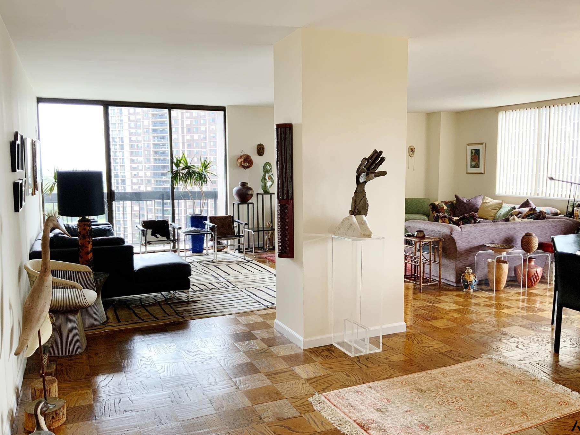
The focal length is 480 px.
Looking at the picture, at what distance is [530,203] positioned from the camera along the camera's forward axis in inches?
292

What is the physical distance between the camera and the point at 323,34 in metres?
3.72

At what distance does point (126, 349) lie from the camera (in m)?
3.90

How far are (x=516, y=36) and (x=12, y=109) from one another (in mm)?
4070

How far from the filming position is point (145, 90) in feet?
21.6

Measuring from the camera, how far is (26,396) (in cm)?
310

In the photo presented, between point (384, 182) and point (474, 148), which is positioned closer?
point (384, 182)

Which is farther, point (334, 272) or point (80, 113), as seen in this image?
point (80, 113)

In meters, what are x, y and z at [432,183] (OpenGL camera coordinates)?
(2.87, 0.69, -9.77)

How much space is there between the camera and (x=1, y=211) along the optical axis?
281cm

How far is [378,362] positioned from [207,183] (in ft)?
18.8

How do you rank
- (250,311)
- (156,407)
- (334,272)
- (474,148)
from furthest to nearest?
(474,148) > (250,311) > (334,272) > (156,407)

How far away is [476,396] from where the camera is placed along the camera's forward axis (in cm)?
303

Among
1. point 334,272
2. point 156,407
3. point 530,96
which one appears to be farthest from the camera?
point 530,96

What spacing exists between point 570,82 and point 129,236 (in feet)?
22.5

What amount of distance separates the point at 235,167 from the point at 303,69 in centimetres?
508

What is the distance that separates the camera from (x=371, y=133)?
3990mm

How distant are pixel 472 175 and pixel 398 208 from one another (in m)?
5.80

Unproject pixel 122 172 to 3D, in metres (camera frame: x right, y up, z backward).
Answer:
(-2.75, 0.74, -7.97)

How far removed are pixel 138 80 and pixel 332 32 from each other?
3.00 meters

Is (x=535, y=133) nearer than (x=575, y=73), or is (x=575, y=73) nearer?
(x=575, y=73)

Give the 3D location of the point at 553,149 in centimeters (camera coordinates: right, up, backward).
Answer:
(426, 111, -784)

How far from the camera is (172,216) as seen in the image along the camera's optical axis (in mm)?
8395
